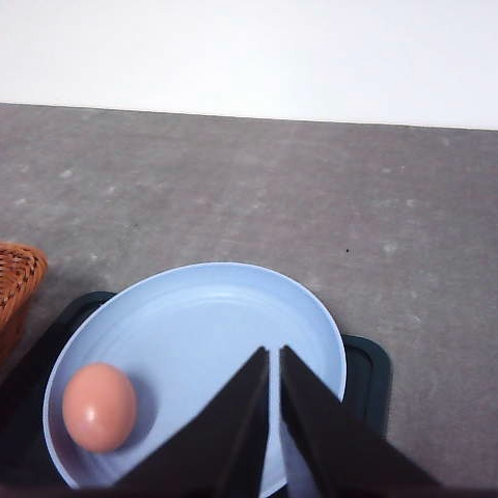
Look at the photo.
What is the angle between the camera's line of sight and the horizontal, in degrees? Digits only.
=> 39
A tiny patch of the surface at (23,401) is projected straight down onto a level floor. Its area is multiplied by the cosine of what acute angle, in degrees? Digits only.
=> 2
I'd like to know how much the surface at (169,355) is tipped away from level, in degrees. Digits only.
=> 7
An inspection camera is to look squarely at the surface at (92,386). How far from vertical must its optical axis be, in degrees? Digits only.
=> 5
